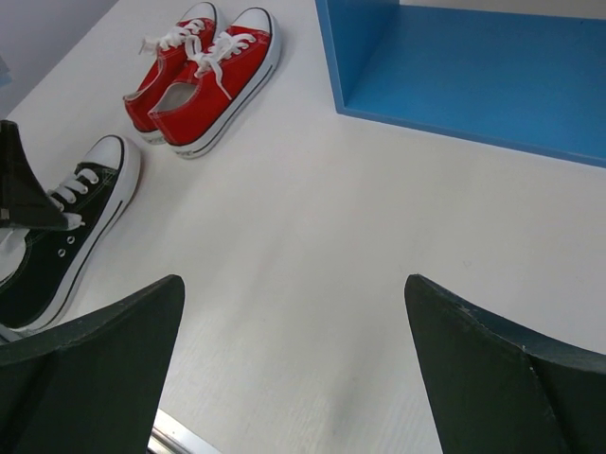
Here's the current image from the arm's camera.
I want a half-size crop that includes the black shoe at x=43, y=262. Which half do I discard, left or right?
Right
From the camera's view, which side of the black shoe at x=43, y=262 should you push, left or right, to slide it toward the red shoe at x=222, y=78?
Left
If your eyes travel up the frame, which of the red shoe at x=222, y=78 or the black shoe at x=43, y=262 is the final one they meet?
The red shoe
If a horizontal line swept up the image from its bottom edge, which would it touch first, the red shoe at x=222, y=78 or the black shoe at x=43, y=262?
The black shoe
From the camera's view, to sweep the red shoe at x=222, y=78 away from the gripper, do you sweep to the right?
No
